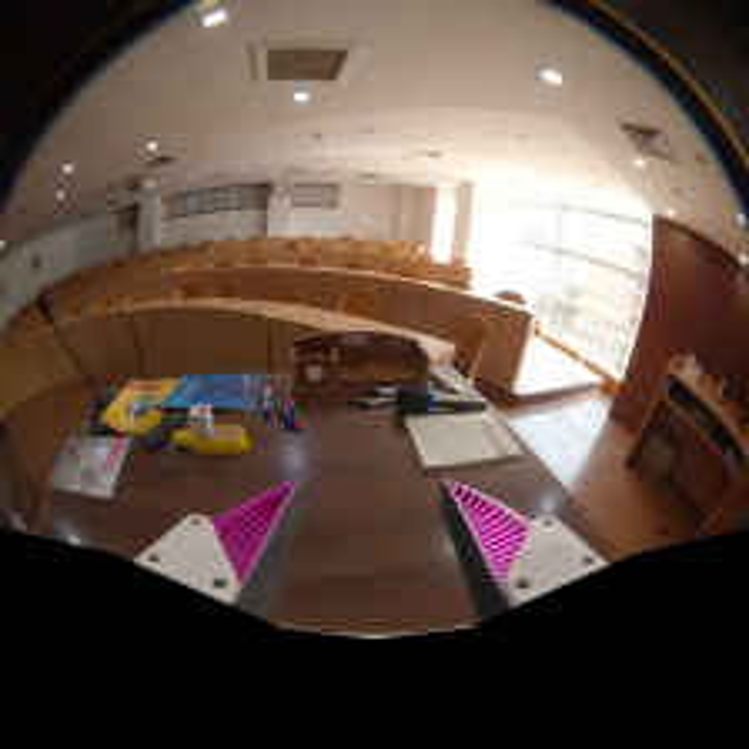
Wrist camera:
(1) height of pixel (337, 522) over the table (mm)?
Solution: About 0 mm
